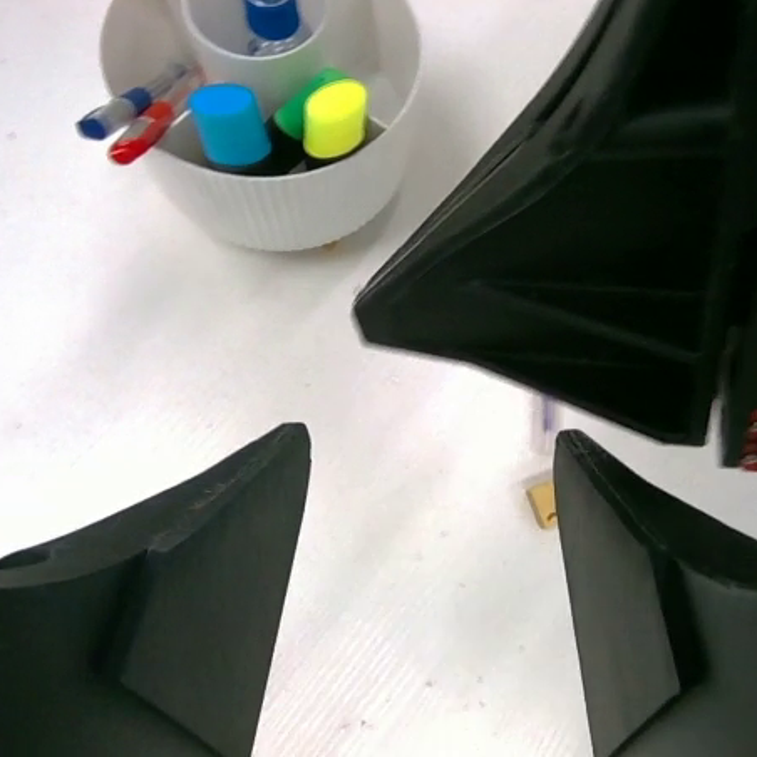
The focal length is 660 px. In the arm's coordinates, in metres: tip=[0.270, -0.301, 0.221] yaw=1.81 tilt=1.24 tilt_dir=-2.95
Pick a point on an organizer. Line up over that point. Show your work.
Organizer: at (367, 37)
Where the gripper would land: (389, 532)
Gap right in the image ≈ -0.024 m
Gap up in the image ≈ 0.260 m
Image right, in the arm's axes = (cos(yaw), sin(yaw)) = (cos(1.81), sin(1.81)) = (-0.237, 0.972)
Image up, in the arm's axes = (-sin(yaw), cos(yaw)) = (-0.972, -0.237)
Move = gap right × image right + gap up × image up = -0.024 × (-0.237, 0.972) + 0.260 × (-0.972, -0.237) = (-0.247, -0.085) m
Target = tip + move = (0.270, -0.301) + (-0.247, -0.085) = (0.023, -0.386) m
Distance to move = √((-0.247)² + (-0.085)²) = 0.261 m
Lined up already (within 0.02 m)? 0.261 ≥ 0.02, so no
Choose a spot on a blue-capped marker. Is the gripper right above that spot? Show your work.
Blue-capped marker: at (129, 104)
Where the gripper would land: (389, 532)
Gap right in the image ≈ -0.118 m
Gap up in the image ≈ 0.158 m
Image right, in the arm's axes = (cos(yaw), sin(yaw)) = (cos(1.81), sin(1.81)) = (-0.237, 0.972)
Image up, in the arm's axes = (-sin(yaw), cos(yaw)) = (-0.972, -0.237)
Move = gap right × image right + gap up × image up = -0.118 × (-0.237, 0.972) + 0.158 × (-0.972, -0.237) = (-0.126, -0.152) m
Target = tip + move = (0.270, -0.301) + (-0.126, -0.152) = (0.144, -0.453) m
Distance to move = √((-0.126)² + (-0.152)²) = 0.197 m
Lined up (within 0.02 m)? 0.197 ≥ 0.02, so no
